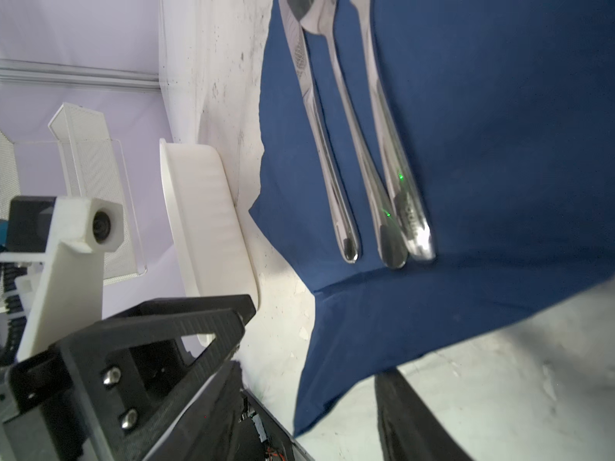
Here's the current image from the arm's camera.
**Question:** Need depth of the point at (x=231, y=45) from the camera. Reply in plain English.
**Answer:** Looks like 243 millimeters.

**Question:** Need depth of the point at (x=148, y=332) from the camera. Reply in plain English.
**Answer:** Looks like 133 millimeters.

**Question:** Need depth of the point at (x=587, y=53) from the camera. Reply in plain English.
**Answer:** Looks like 62 millimeters.

